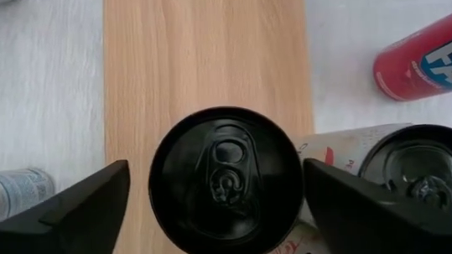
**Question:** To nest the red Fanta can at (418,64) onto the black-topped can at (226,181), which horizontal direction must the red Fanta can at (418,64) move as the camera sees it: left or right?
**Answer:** left

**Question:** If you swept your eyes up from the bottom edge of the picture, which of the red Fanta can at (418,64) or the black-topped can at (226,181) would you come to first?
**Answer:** the black-topped can

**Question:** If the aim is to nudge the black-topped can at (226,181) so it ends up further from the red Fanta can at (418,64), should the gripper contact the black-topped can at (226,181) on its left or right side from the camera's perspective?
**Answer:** right

